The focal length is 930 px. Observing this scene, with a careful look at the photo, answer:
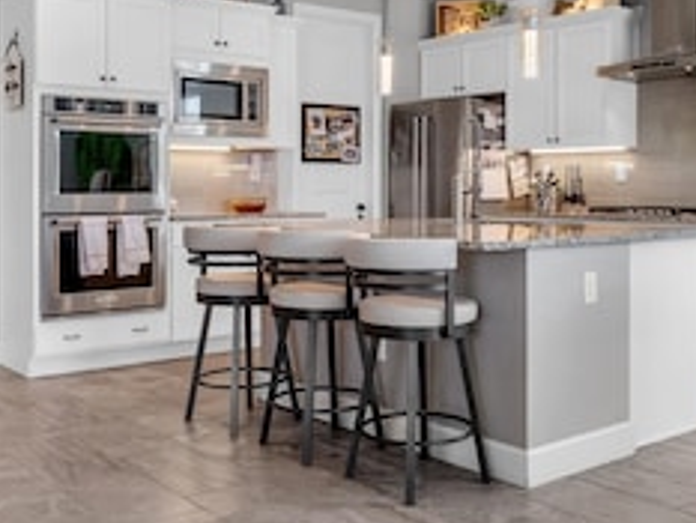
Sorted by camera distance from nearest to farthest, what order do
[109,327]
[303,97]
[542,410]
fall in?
[542,410] < [109,327] < [303,97]

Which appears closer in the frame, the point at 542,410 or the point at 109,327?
the point at 542,410

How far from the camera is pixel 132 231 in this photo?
5.47 m

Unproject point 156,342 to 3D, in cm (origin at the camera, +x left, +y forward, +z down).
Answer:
(113, 571, 47)

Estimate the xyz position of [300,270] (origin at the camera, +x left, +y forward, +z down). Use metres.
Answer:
(0.18, 3.63, 0.03)

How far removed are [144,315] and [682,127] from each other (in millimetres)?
3595

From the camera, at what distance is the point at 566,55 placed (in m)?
6.29

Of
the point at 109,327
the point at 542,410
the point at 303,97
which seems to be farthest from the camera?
the point at 303,97

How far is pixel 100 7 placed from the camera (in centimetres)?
537

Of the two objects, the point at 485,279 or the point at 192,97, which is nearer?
the point at 485,279

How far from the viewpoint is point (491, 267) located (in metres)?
3.40

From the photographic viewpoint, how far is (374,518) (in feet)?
9.98

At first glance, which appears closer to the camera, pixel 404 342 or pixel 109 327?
pixel 404 342

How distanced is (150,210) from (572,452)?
310cm

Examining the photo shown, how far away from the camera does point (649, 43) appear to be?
587 centimetres

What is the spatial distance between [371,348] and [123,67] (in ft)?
9.59

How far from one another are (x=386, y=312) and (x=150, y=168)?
112 inches

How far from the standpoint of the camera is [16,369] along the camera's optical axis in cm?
550

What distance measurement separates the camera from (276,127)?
20.7ft

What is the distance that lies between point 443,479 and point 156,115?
10.4 feet

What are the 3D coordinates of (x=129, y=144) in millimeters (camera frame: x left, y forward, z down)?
(1274, 5528, -699)

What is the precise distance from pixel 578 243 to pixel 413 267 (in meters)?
0.69

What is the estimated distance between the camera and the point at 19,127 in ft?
17.6
